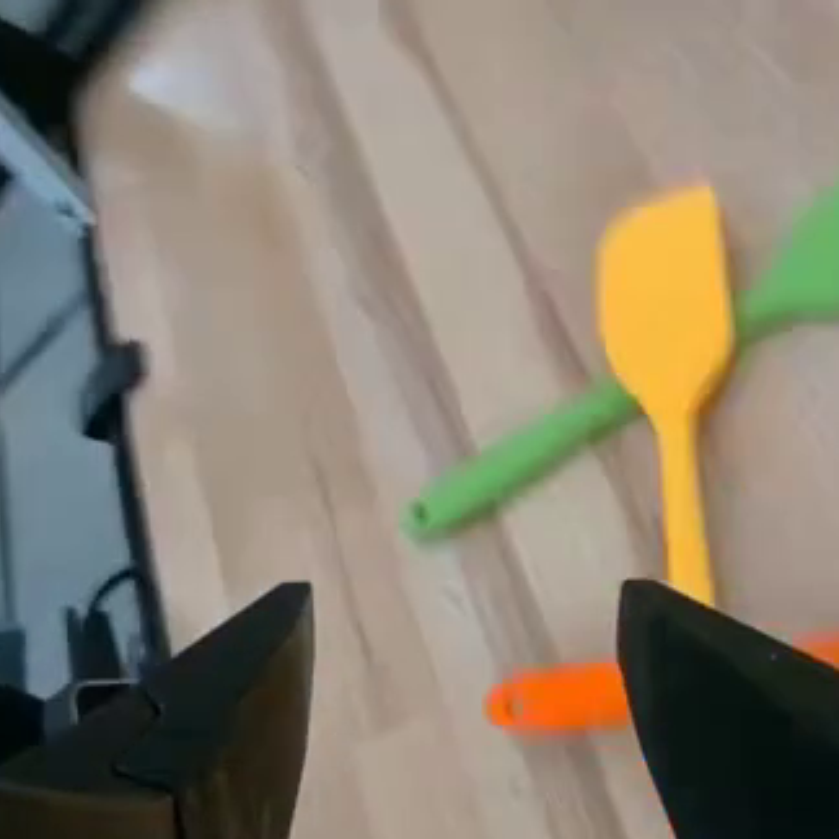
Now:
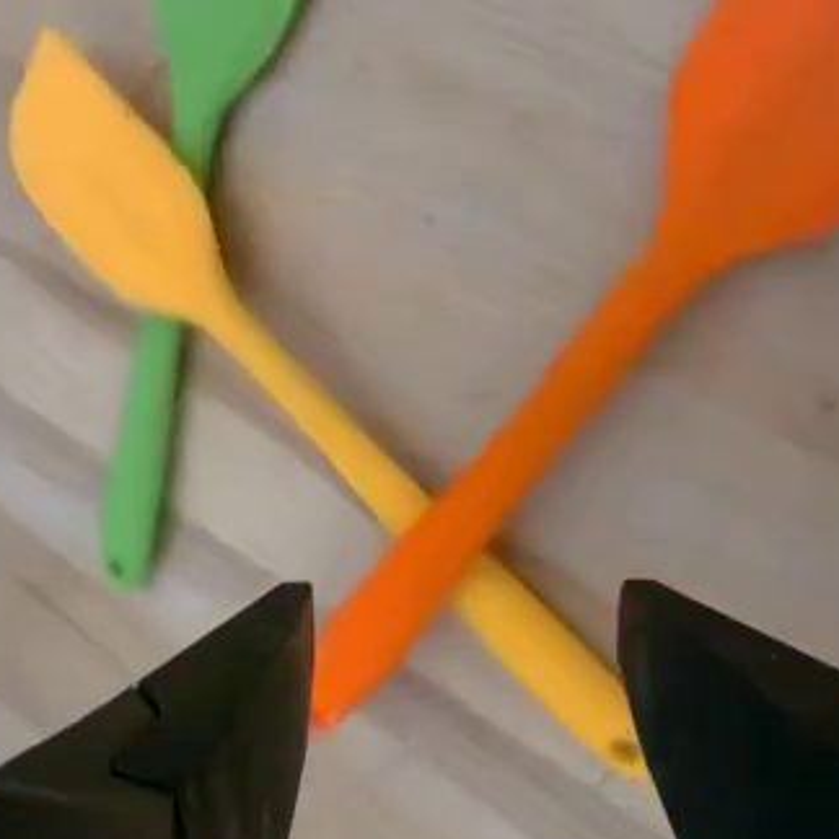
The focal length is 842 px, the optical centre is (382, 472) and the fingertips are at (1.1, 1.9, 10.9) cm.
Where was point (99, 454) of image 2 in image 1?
[473, 440]
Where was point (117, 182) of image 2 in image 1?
[677, 296]
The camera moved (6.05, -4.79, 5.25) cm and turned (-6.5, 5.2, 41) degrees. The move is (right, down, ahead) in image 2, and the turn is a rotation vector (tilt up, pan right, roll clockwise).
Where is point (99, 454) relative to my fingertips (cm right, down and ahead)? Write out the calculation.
In image 1: (473, 440)
Lens distortion: small
Without the rotation = (473, 440) rotated by (6.5, -5.2, -41) degrees = (327, 325)
Parallax in x = 327 - 99 = 228 px
Pixels from centre = 327 - 382 = -55 px
Depth = (focal length * move right - pixels from centre * move ahead) / parallax = (842 * 6.05 - (-55) * 5.25) / 228 = (5094.1 - (-288.75)) / 228 = 5382.85 / 228 = 23.6 cm
Right of the camera = (x - centre x) * depth / focal length = (99 - 382) * 23.6 / 842 = -7.9 cm
Down from the camera = (y - centre y) * depth / focal length = (454 - 472) * 23.6 / 842 = -0.5 cm
Offset = (right, down, depth) - fingertips = (-7.9, -0.5, 23.6) - (1.1, 1.9, 10.9) = (-9.0, -2.4, 12.7) cm
Would the fingertips close on that exact spot? no
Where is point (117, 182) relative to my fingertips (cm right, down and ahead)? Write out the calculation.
In image 1: (677, 296)
Lens distortion: small
Without the rotation = (677, 296) rotated by (6.5, -5.2, -41) degrees = (387, 76)
Parallax in x = 387 - 117 = 270 px
Pixels from centre = 387 - 382 = 5 px
Depth = (focal length * move right - pixels from centre * move ahead) / parallax = (842 * 6.05 - 5 * 5.25) / 270 = (5094.1 - 26.25) / 270 = 5067.85 / 270 = 18.8 cm
Right of the camera = (x - centre x) * depth / focal length = (117 - 382) * 18.8 / 842 = -5.9 cm
Down from the camera = (y - centre y) * depth / focal length = (182 - 472) * 18.8 / 842 = -6.5 cm
Offset = (right, down, depth) - fingertips = (-5.9, -6.5, 18.8) - (1.1, 1.9, 10.9) = (-7.0, -8.4, 7.9) cm
Would the fingertips close on that exact spot? no
